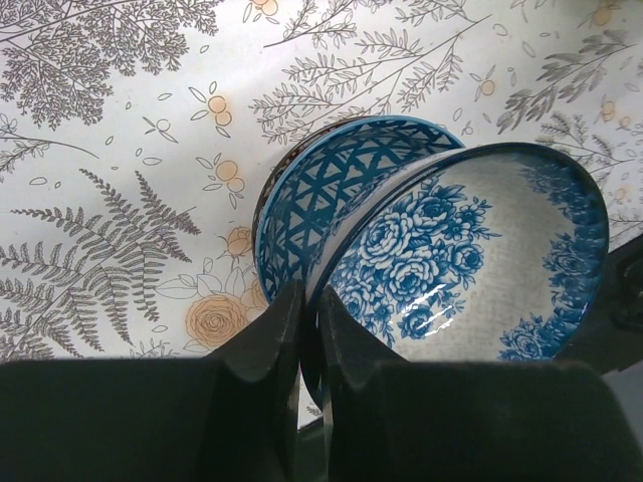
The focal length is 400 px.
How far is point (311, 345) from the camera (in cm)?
11.8
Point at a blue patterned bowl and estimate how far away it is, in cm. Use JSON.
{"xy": [338, 168], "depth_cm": 16.0}
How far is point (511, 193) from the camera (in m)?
0.15
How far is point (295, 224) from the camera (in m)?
0.16
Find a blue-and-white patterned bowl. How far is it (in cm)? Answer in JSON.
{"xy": [474, 261], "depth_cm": 17.6}
